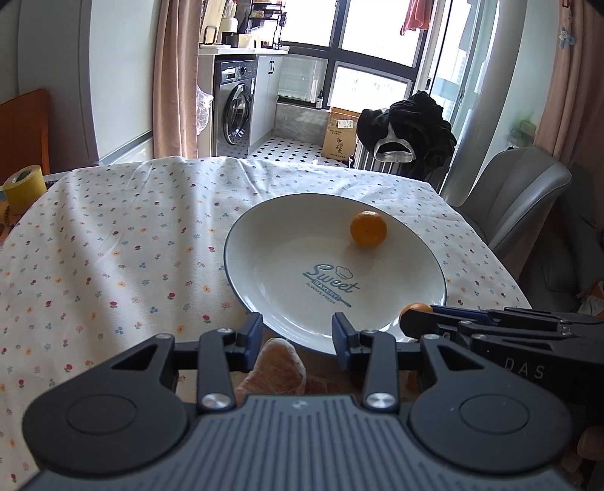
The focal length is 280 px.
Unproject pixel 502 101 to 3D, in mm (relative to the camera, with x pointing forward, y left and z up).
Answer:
(846, -891, 656)

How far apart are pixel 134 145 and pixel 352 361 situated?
3.747ft

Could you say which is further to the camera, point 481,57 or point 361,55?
point 361,55

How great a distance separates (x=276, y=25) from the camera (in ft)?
6.521

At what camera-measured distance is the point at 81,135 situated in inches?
26.28

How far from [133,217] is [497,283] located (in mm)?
489

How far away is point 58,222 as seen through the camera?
0.887ft

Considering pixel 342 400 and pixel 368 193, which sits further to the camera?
pixel 368 193

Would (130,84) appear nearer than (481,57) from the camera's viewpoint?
Yes

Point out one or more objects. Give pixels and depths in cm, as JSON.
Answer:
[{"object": "flowered cloth", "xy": [113, 241], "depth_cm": 27.0}, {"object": "white plate", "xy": [287, 241], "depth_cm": 29.4}]

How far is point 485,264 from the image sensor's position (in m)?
0.344

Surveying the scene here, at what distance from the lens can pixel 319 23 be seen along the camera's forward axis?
2029 millimetres

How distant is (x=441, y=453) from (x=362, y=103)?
2.970 metres

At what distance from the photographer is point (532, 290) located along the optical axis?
960 millimetres

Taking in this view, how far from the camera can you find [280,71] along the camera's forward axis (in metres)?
2.282

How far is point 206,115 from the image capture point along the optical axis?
1.321 meters

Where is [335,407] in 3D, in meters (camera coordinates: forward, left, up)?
(0.057, -0.008, -0.036)

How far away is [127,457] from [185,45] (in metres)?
1.293
